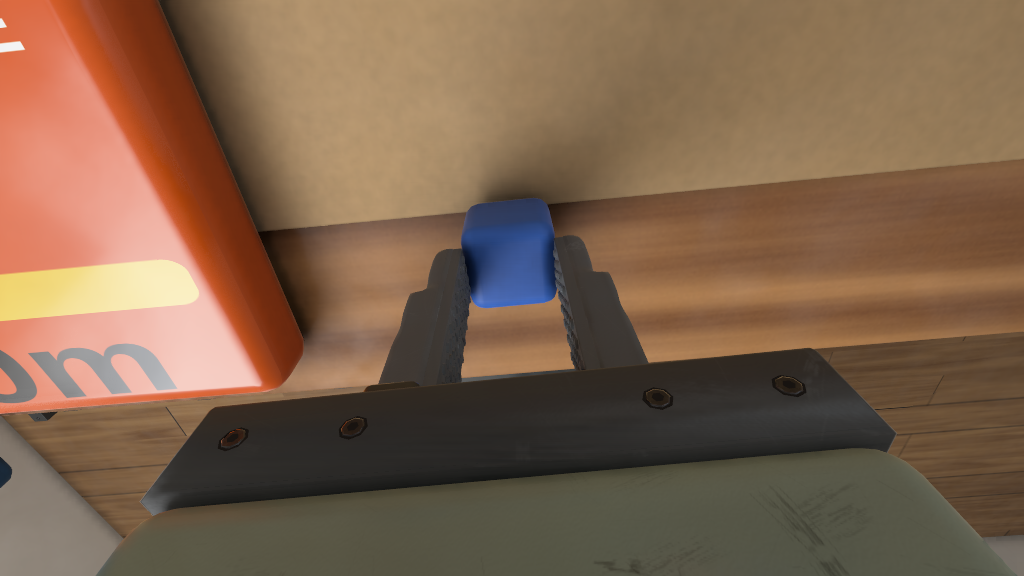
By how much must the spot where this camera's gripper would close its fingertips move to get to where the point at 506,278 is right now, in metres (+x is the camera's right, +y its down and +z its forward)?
(-0.002, 0.005, -0.002)

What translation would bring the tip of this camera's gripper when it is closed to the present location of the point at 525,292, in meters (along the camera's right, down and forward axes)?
(0.006, 0.010, 0.001)

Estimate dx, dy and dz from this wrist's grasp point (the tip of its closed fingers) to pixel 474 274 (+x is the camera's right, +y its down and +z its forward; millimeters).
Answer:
(-14, 3, -2)

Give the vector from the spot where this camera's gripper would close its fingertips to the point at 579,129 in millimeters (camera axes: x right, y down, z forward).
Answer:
(27, -55, 9)

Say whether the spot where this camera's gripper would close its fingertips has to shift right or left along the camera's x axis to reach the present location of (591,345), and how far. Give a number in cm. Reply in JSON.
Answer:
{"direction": "right", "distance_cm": 2.0}

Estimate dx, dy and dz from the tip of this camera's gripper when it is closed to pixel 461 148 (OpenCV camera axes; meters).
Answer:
(-0.020, -0.048, 0.012)

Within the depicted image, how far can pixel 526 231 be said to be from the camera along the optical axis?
154 millimetres

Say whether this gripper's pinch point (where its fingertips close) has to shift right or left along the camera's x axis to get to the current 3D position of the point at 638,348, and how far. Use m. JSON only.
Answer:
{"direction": "right", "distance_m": 0.030}

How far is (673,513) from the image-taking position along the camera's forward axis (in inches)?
2.08

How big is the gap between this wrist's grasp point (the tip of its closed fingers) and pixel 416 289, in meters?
0.07

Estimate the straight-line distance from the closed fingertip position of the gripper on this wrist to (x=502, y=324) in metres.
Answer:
0.07

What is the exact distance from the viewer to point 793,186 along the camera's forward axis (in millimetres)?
190

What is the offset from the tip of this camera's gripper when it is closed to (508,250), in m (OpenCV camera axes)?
(-0.001, -0.005, -0.008)

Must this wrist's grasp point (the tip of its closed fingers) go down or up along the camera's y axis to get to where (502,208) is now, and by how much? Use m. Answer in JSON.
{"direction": "up", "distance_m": 0.023}

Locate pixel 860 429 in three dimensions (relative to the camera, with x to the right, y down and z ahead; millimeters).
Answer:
(49, 20, 61)

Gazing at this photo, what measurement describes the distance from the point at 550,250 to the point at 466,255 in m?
0.03

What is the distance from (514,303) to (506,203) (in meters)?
0.04

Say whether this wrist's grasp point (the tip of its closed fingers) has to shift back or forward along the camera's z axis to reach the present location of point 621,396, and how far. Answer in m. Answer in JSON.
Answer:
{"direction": "back", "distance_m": 0.093}

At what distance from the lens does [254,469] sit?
67 mm

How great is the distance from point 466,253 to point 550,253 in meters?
0.03
